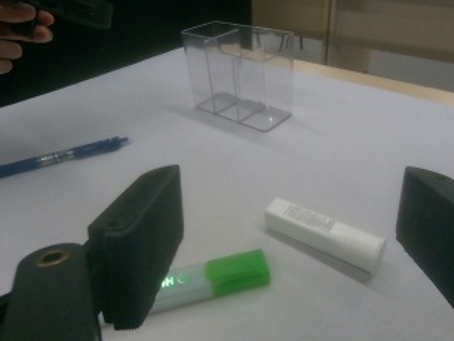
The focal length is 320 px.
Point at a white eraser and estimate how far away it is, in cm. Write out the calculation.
Position in the image: (316, 230)
Opposite edges: (267, 206), (381, 258)
Size in pixels = √((381 − 267)² + (258 − 206)²) = 125 px
Real size ≈ 8.9 cm
Depth = focal length × real size ÷ size in pixels = 320 × 8.9 ÷ 125 = 22.8 cm
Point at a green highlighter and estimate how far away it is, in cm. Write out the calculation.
Position in the image: (229, 275)
Opposite edges: (203, 263), (212, 296)
Size in pixels = √((212 − 203)² + (296 − 263)²) = 34 px
Real size ≈ 2.2 cm
Depth = focal length × real size ÷ size in pixels = 320 × 2.2 ÷ 34 = 20.7 cm
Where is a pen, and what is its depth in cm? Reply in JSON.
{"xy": [109, 144], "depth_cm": 36.2}
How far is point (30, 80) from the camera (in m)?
0.881
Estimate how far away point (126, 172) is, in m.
0.331
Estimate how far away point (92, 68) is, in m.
1.011
